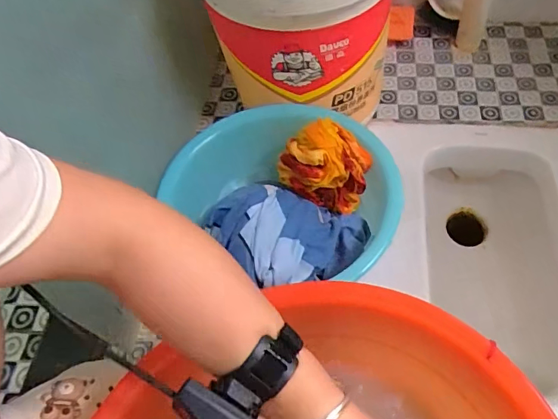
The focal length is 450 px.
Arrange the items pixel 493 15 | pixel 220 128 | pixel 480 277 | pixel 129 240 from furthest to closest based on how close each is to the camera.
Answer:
1. pixel 493 15
2. pixel 480 277
3. pixel 220 128
4. pixel 129 240

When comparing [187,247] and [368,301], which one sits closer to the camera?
[187,247]

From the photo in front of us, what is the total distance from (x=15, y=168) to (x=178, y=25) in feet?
1.73

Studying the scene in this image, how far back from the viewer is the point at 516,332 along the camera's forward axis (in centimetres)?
75.2

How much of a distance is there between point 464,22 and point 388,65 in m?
0.18

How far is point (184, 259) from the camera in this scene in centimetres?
32.4

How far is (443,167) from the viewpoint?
759 mm

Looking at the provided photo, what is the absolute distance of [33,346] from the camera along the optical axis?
632 mm

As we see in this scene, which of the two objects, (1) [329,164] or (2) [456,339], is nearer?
(2) [456,339]

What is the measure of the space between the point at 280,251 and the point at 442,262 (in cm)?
42.1

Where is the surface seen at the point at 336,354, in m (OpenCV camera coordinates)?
(0.071, 0.176, 0.536)

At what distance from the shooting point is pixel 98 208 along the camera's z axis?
30.3 centimetres

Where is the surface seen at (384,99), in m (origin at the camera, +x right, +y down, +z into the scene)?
(0.198, -0.204, 0.816)

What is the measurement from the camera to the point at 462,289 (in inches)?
31.95

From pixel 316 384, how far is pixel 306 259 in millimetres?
221

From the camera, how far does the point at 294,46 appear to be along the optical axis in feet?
1.97

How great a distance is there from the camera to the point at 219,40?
0.69 meters

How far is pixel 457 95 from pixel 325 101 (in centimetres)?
29.2

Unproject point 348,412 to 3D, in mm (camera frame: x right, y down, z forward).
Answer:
(52, 150, 327)

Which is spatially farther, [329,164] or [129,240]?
[329,164]

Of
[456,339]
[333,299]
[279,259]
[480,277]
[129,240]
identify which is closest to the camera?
[129,240]

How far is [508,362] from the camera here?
39.4cm

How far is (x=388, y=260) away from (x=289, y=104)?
330 millimetres
